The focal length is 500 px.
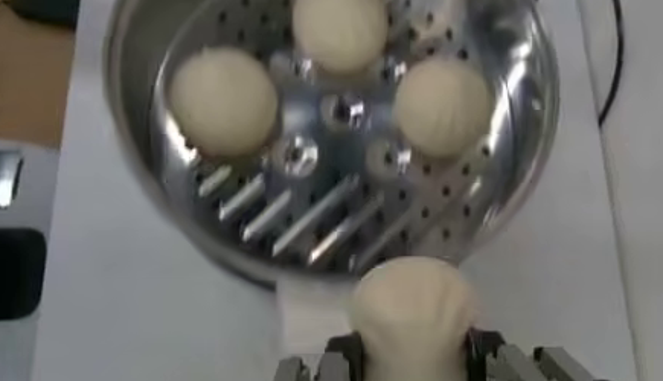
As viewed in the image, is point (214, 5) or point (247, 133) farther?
point (214, 5)

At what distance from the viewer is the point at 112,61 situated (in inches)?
13.08

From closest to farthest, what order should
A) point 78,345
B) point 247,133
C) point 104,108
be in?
point 247,133 < point 78,345 < point 104,108

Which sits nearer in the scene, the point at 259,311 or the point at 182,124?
the point at 182,124

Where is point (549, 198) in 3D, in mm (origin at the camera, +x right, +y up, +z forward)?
(252, -9, 556)

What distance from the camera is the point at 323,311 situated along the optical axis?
31.2 centimetres

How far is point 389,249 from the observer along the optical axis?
1.227 ft

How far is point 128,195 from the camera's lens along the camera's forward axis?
1.748 feet

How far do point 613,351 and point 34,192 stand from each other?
1.064 m

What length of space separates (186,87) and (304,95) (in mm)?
92

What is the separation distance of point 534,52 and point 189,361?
1.319ft

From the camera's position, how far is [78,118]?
0.557 meters

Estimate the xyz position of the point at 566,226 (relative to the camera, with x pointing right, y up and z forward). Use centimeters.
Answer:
(26.9, -4.0, 54.6)

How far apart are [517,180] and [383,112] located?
0.129 metres

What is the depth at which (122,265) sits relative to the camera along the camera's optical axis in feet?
1.670

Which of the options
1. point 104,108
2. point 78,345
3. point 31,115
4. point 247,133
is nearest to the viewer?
point 247,133

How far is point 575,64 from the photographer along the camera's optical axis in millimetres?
598

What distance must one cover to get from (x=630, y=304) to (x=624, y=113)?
230 mm

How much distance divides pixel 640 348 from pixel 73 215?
0.602 metres

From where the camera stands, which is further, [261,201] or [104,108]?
[104,108]

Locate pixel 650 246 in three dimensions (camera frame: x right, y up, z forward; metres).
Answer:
(0.361, -0.062, 0.528)

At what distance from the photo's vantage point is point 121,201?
0.531 m

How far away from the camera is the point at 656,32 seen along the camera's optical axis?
617 mm
